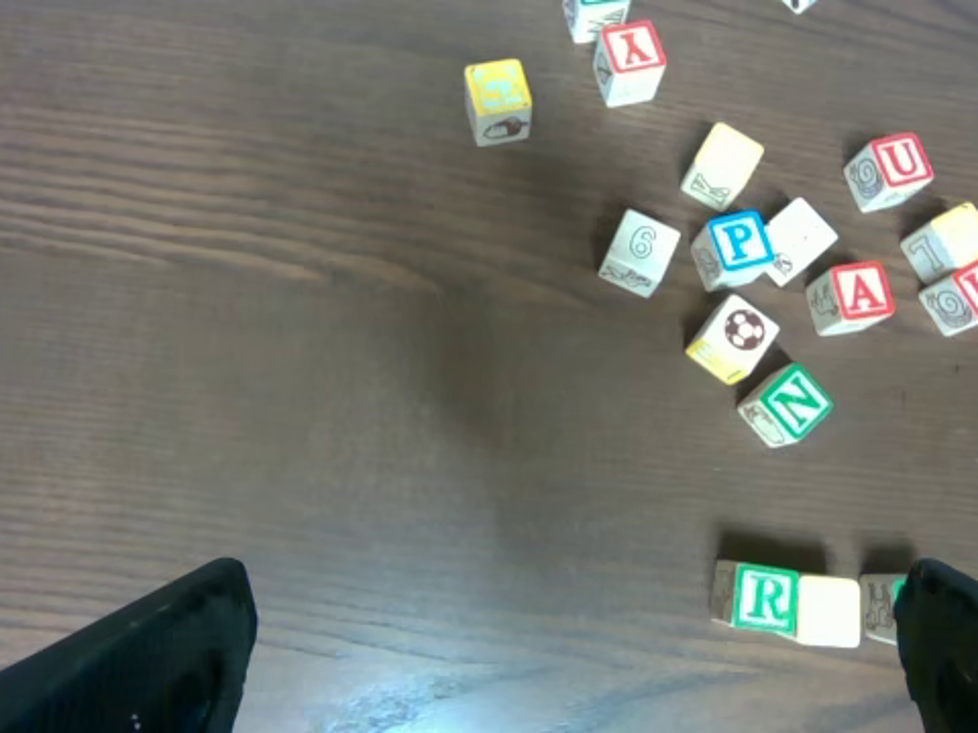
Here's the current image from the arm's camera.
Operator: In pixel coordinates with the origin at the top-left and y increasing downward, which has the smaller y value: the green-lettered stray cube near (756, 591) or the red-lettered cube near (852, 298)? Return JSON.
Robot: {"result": "the red-lettered cube"}
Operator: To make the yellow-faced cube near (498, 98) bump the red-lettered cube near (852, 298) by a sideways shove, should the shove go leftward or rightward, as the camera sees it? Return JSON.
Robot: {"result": "rightward"}
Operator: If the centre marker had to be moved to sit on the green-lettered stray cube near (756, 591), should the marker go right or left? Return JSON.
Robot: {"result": "right"}
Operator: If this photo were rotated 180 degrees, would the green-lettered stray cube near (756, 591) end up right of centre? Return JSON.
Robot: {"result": "no"}
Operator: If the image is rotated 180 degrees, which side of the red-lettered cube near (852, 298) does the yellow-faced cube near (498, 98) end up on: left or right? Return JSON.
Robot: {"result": "right"}
